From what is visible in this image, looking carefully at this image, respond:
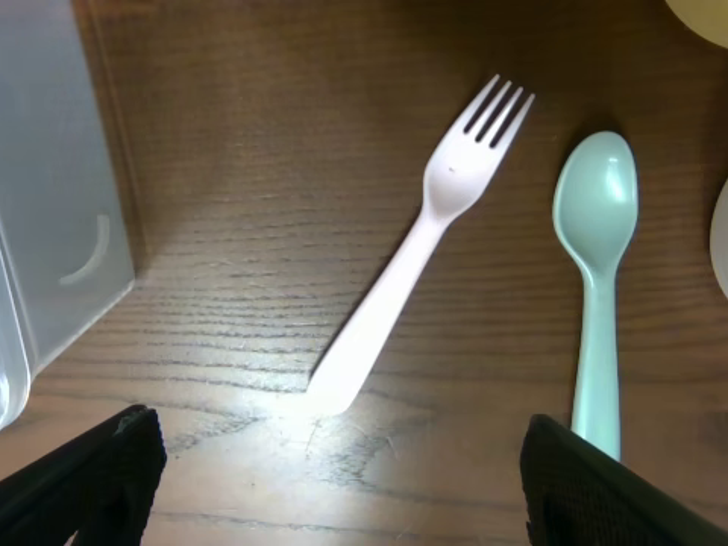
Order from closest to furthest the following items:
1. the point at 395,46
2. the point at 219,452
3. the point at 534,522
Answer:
the point at 534,522 → the point at 395,46 → the point at 219,452

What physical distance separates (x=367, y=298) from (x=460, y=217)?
52 millimetres

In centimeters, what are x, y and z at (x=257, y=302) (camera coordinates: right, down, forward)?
(-4.8, 1.3, 22.0)

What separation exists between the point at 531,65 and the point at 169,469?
0.249 metres

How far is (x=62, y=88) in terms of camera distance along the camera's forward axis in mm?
189

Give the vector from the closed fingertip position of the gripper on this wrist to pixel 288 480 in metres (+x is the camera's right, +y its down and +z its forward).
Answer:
(-0.032, 0.070, 0.151)

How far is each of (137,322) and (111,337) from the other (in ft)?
0.050

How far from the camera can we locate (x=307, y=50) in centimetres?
19.2

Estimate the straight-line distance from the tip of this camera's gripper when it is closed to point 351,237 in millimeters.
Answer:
128

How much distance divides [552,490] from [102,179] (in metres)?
0.202

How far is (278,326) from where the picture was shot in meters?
0.223

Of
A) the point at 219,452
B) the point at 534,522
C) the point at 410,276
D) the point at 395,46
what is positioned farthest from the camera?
the point at 219,452

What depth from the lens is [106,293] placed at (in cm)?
21.4

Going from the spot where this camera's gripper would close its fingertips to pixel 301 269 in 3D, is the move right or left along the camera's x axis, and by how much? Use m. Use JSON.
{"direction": "left", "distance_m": 0.022}

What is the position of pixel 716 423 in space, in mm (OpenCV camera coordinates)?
(163, 70, 237)

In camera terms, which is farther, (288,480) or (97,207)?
(288,480)

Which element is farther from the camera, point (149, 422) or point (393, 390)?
point (393, 390)

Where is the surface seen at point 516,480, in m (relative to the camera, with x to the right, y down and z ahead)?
(0.074, 0.101, 0.245)

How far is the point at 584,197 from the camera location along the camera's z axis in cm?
20.0

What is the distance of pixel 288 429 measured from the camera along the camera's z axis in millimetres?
238

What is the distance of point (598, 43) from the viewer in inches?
7.59

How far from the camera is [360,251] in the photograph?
0.214 m

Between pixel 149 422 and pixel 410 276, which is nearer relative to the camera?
pixel 149 422

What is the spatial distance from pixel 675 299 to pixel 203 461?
0.232m

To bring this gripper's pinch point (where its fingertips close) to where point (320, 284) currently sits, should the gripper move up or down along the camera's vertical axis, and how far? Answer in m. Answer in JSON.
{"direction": "up", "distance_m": 0.029}

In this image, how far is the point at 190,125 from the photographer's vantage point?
0.654 feet
